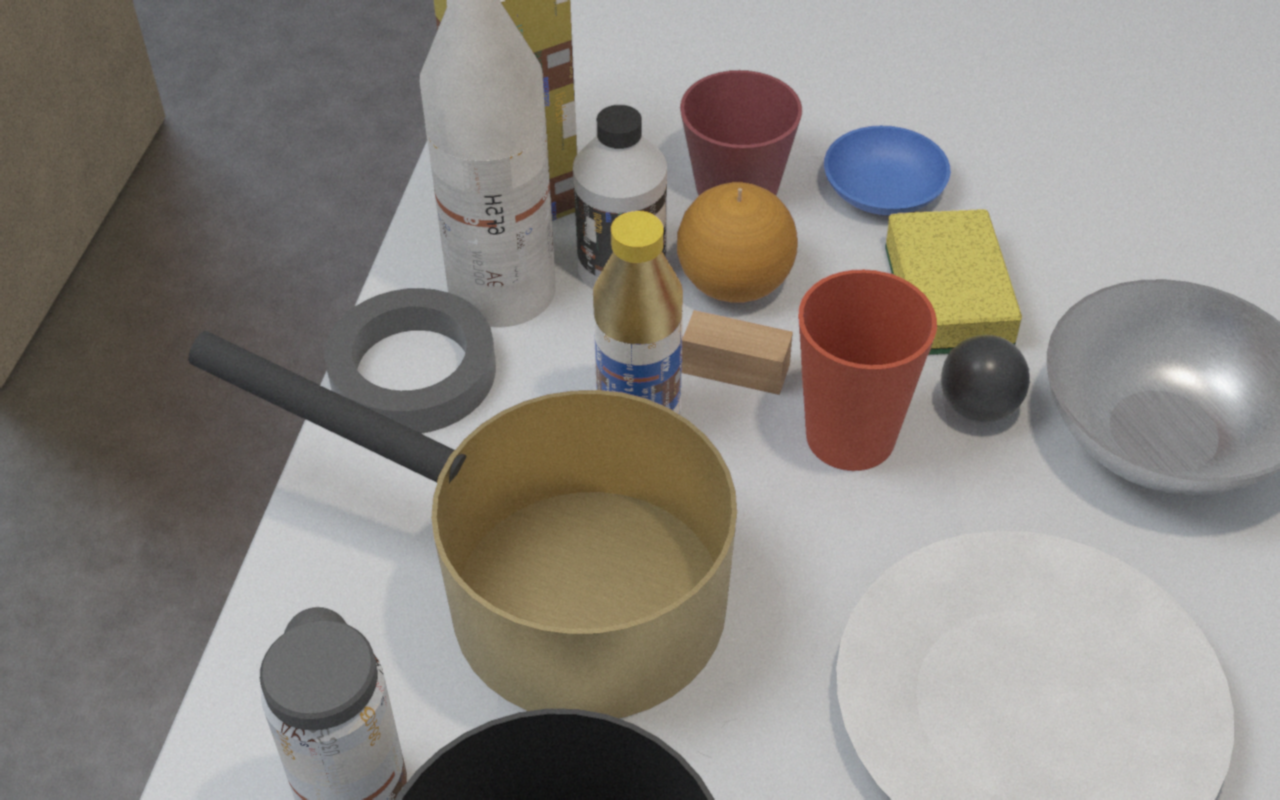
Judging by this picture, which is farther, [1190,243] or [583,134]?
[583,134]

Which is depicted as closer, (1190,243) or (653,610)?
(653,610)

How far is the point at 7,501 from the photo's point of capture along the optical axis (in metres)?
2.072

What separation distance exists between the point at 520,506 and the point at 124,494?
1.212 meters

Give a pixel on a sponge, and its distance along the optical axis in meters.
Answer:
[956, 273], 1.114 meters

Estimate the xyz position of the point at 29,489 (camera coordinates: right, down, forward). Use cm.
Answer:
(-78.0, 11.4, 208.5)

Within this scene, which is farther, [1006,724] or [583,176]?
[583,176]

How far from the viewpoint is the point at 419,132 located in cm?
254.5

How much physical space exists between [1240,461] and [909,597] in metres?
0.245

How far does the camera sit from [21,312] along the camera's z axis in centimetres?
221.8

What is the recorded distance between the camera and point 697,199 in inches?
43.96

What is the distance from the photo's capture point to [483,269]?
42.78 inches

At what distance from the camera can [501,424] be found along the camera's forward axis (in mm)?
955

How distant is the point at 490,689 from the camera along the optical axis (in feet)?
3.082

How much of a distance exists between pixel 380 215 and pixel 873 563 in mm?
1564

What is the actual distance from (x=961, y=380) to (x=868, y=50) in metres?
0.402

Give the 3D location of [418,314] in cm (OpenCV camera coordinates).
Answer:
(-15.1, -5.8, 111.5)

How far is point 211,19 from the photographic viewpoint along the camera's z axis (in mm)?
2741
